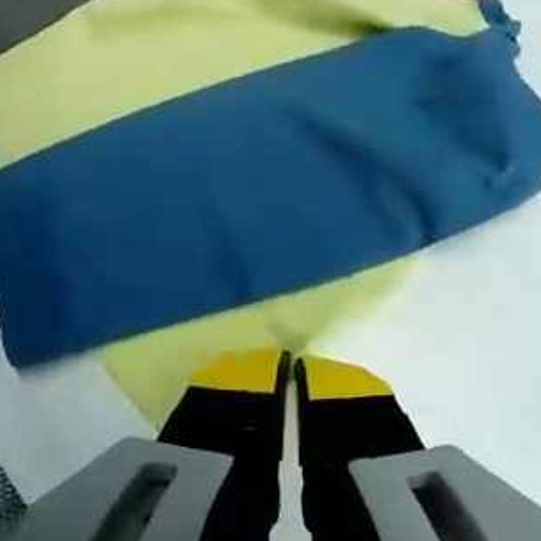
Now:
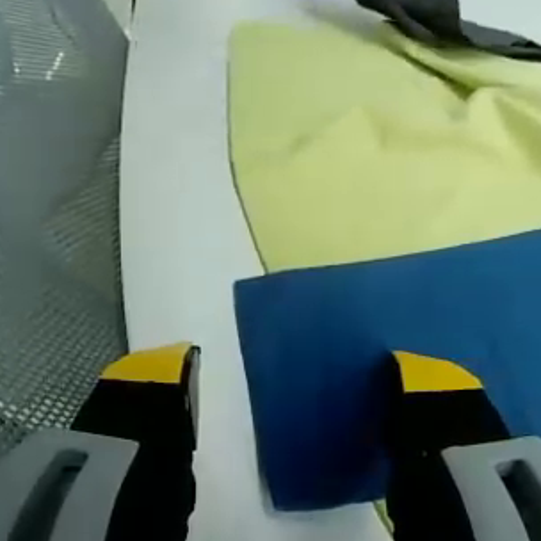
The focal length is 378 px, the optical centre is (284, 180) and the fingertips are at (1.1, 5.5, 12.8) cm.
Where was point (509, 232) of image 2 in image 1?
[221, 79]
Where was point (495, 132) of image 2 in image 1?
out of view
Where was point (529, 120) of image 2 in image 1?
out of view
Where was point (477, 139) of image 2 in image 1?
[192, 4]
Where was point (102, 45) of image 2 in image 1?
out of view
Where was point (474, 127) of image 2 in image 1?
out of view
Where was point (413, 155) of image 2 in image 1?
[127, 34]
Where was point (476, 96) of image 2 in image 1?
out of view
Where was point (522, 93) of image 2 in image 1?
out of view
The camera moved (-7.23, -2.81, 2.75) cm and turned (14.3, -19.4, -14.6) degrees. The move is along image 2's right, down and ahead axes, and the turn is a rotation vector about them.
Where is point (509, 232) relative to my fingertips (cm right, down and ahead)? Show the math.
Same point in image 1: (221, 79)
Lens distortion: too large to triangulate
Depth ~ 16.1 cm
Right of the camera ~ 11.1 cm
Down from the camera ~ 2.5 cm
From the fingertips = (right, down, depth) - fingertips = (11.1, 2.5, 16.1) - (1.1, 5.5, 12.8) = (10.0, -3.0, 3.3) cm
Between the fingers? no
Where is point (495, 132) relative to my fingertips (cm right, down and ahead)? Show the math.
Same point in image 1: out of view, so can't triangulate
Depth ~ 19.9 cm
Right of the camera ~ 12.6 cm
Down from the camera ~ -2.9 cm
From the fingertips = (right, down, depth) - fingertips = (12.6, -2.9, 19.9) - (1.1, 5.5, 12.8) = (11.5, -8.4, 7.1) cm
Between the fingers? no
